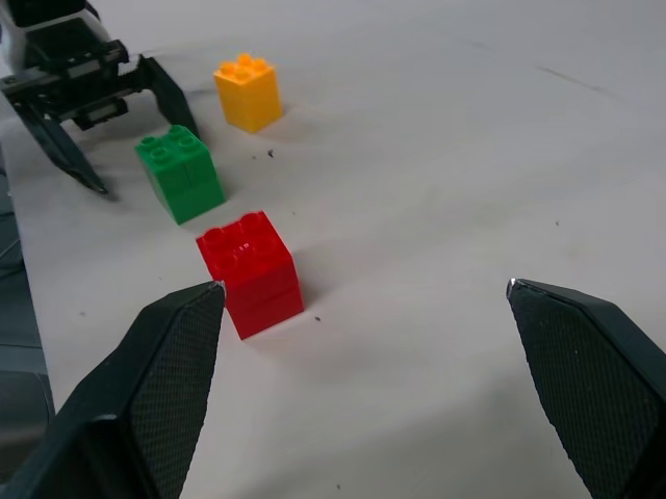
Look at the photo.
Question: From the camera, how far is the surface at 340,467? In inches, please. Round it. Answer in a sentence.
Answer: The scene depth at the surface at 340,467 is 5 inches.

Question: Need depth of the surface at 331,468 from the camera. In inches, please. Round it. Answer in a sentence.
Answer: The camera sees the surface at 331,468 at a depth of 5 inches.

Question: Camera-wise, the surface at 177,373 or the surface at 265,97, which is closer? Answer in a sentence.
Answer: In this photo, of the surface at 177,373 and the surface at 265,97, the one closer to the camera is the surface at 177,373.

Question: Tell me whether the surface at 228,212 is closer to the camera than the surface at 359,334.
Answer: nope

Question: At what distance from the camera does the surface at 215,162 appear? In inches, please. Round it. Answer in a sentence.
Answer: Looking through the camera, the surface at 215,162 is about 10 inches away.

